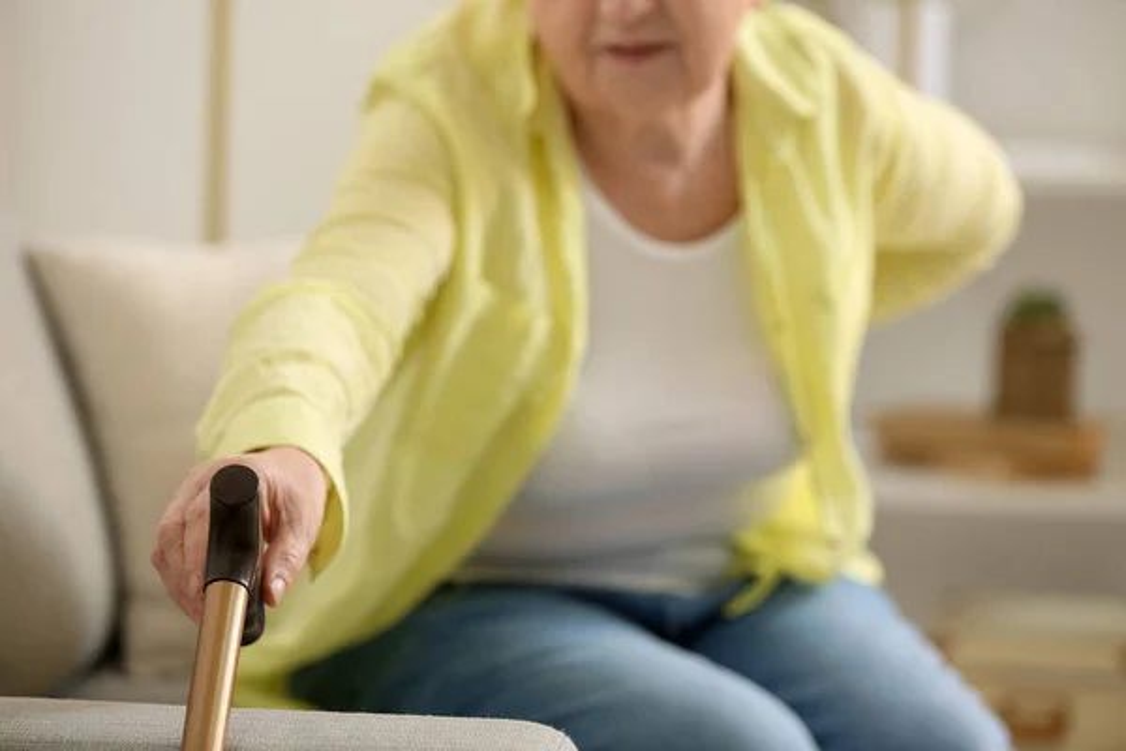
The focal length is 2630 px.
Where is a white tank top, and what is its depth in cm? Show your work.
Position in the image: (650, 425)
Endpoints: (597, 586), (732, 222)
Apparent size = √((732 - 597)² + (586 - 222)²) = 388 px
Actual size ≈ 33.9 cm
Distance from the camera = focal length × actual size / apparent size = 2630 × 33.9 / 388 = 229.8 cm
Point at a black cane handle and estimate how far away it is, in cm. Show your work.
Position in the image: (237, 541)
Endpoints: (229, 466), (248, 644)
Apparent size = √((248 - 229)² + (644 - 466)²) = 179 px
Actual size ≈ 11.1 cm
Distance from the camera = focal length × actual size / apparent size = 2630 × 11.1 / 179 = 163.1 cm
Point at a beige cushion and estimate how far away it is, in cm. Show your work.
Position in the image: (147, 391)
Endpoints: (143, 676), (151, 245)
Apparent size = √((151 - 143)² + (676 - 245)²) = 431 px
Actual size ≈ 39.5 cm
Distance from the camera = focal length × actual size / apparent size = 2630 × 39.5 / 431 = 241.0 cm
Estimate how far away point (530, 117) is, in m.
2.26
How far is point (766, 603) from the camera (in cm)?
235.2
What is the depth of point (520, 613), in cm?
219.1
